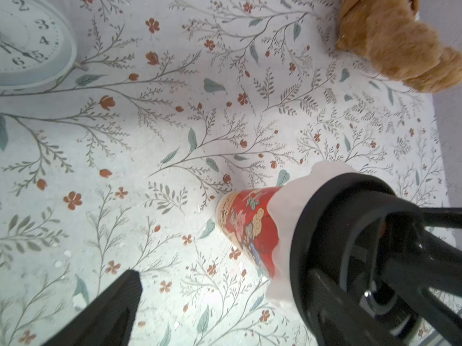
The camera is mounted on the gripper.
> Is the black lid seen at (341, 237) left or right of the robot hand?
For the black lid seen at (341, 237), it's right.
